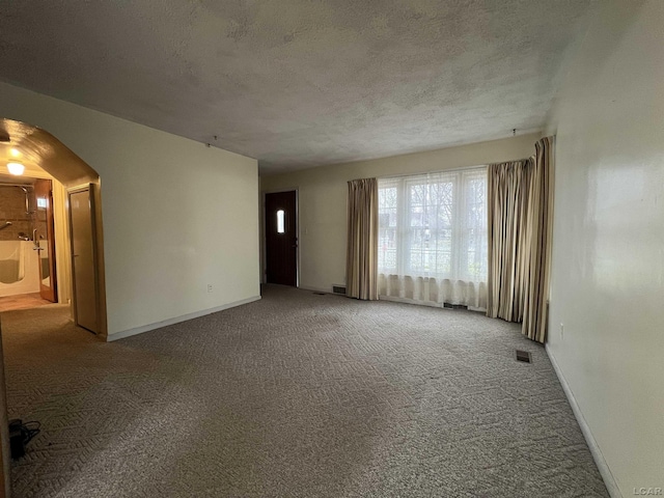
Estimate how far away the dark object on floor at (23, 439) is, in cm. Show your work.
Edges: (16, 418), (16, 460)
Actual size ≈ 23.3 cm
Size in pixels = 460 − 418 = 42 px
Focal length ≈ 280 px
Distance from the camera = focal length × actual size / size in pixels = 280 × 23.3 / 42 = 155.3 cm
